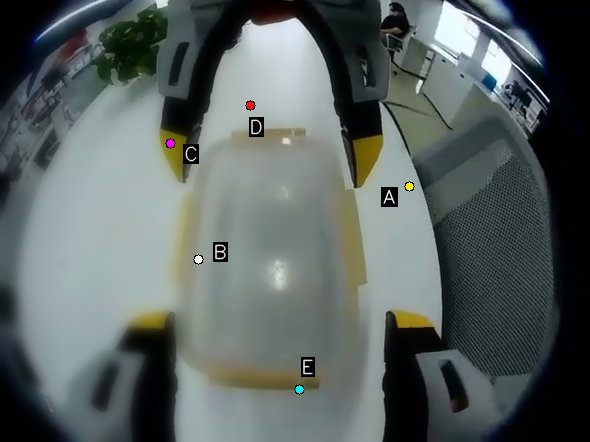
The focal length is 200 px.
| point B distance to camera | 17.9 cm |
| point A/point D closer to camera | point A |
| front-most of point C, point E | point C |
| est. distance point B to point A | 26.4 cm |
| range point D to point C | 21.2 cm |
